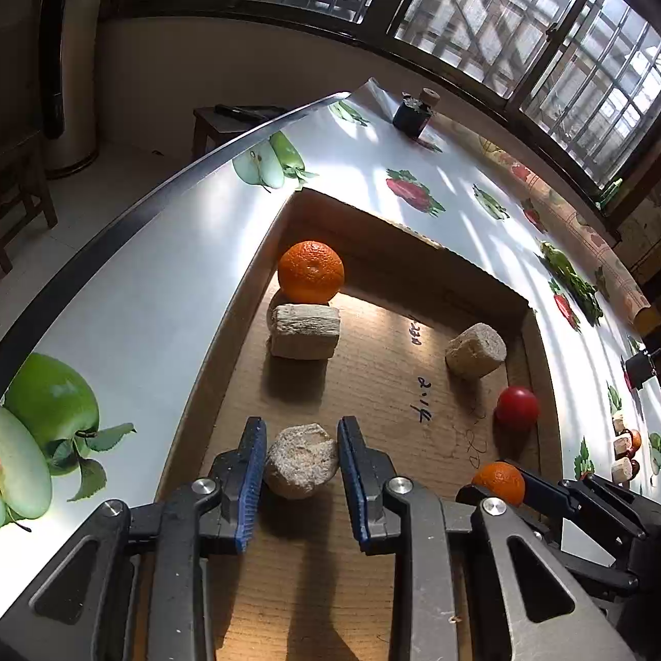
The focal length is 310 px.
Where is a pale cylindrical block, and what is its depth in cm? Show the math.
Pixel: (301, 467)
Opposite edges: (275, 438), (324, 485)
Apparent size = √((324 - 275)² + (485 - 438)²) = 68 px
Real size ≈ 2.5 cm
Depth = focal length × real size / apparent size = 310 × 2.5 / 68 = 11.4 cm
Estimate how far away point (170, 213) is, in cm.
14.9
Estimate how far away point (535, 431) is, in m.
0.161
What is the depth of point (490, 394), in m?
0.186
